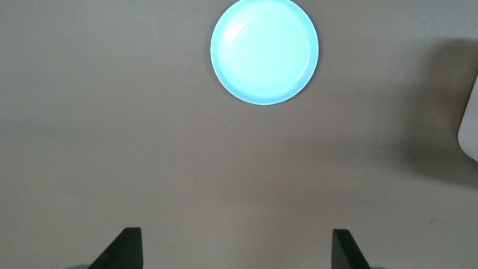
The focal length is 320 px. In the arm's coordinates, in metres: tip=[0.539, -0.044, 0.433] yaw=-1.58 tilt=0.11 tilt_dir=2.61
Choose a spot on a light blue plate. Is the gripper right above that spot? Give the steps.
Light blue plate: pixel (266, 48)
Spot straight below the gripper: (264, 114)
Gap right in the picture ≈ 0.005 m
Gap up in the picture ≈ 0.118 m
Picture right, in the arm's axes = (cos(yaw), sin(yaw)) = (cos(-1.58), sin(-1.58)) = (-0.009, -1.000)
Picture up, in the arm's axes = (-sin(yaw), cos(yaw)) = (1.000, -0.009)
Move = gap right × picture right + gap up × picture up = 0.005 × (-0.009, -1.000) + 0.118 × (1.000, -0.009) = (0.118, -0.006) m
Target = tip + move = (0.539, -0.044) + (0.118, -0.006) = (0.657, -0.050) m
Length of the move = √(0.118² + (-0.006)²) = 0.118 m
Lined up (within 0.02 m)? 0.118 ≥ 0.02, so no
